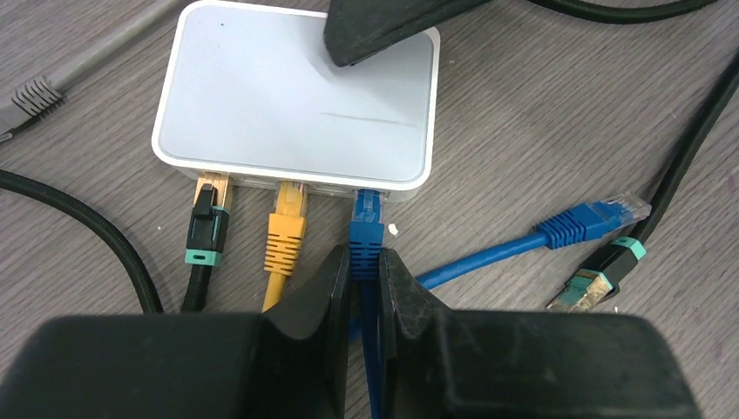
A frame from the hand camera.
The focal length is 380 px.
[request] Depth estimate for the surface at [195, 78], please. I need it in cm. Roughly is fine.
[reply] roughly 14 centimetres
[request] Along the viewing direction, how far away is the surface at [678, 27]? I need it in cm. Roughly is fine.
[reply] roughly 18 centimetres
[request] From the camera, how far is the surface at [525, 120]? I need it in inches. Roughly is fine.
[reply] roughly 7 inches
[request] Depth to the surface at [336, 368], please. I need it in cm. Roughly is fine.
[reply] roughly 9 centimetres
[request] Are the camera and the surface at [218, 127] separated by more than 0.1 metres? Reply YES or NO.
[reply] YES
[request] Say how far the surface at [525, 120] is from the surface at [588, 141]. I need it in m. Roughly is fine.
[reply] roughly 0.03 metres
